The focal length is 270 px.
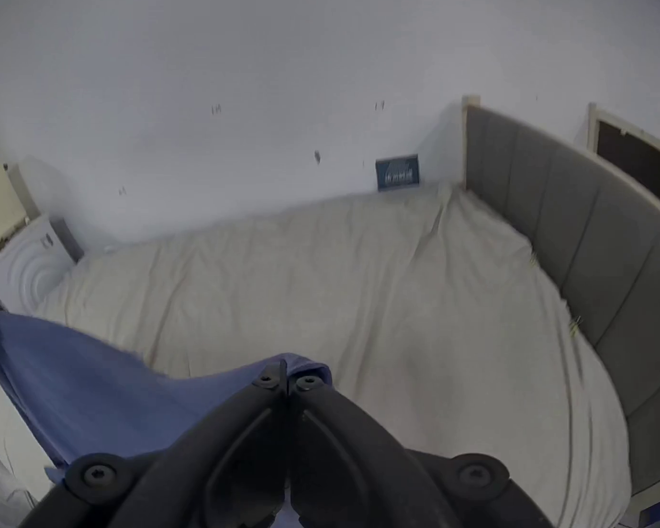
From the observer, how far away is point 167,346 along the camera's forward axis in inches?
22.76

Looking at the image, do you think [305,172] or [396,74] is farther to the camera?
[305,172]

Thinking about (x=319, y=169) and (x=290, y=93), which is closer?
(x=290, y=93)

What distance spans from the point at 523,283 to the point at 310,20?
39.56 inches

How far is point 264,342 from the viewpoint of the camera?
1.862 ft

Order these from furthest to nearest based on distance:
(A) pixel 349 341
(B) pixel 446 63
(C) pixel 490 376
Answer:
(B) pixel 446 63
(A) pixel 349 341
(C) pixel 490 376

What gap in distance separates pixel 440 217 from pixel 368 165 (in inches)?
15.29

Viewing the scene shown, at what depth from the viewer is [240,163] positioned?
1003 millimetres

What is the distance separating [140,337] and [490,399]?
2.685ft

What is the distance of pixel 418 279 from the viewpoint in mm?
623

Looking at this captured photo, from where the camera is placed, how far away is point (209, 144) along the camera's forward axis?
0.944 meters

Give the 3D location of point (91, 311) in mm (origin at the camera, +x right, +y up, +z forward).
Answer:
(-851, -195, 716)

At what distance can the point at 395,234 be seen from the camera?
0.787 meters

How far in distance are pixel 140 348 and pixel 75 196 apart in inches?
46.71

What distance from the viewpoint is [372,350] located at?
1.671 feet

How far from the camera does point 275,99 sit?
0.859 m

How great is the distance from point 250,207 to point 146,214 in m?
0.563

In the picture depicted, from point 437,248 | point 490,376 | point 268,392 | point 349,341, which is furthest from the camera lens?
point 437,248

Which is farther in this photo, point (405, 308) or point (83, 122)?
point (83, 122)

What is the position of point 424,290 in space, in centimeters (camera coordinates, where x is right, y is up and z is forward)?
(21.4, -6.0, 59.6)

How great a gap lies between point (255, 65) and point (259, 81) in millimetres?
60

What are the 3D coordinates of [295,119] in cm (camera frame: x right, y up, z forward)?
(-11.6, 53.4, 91.0)

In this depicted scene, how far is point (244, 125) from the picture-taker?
0.908m
